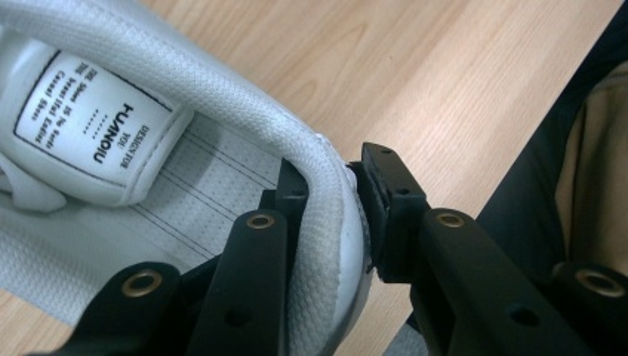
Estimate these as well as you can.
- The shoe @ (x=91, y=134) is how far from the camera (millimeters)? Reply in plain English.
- The shoe @ (x=91, y=134) lies at roughly 116 millimeters from the camera.
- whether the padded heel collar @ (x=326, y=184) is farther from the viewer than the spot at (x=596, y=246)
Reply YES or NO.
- NO
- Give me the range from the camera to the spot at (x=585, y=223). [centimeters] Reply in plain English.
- Measured from the camera, the spot at (x=585, y=223) is 25.8 centimeters away.
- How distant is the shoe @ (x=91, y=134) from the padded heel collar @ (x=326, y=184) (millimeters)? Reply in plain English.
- The estimated distance from the shoe @ (x=91, y=134) to the padded heel collar @ (x=326, y=184) is 91 millimeters.
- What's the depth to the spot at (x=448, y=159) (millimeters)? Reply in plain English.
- Seen from the camera, the spot at (x=448, y=159) lies at a depth of 194 millimeters.
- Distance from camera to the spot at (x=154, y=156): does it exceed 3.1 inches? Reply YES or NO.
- YES
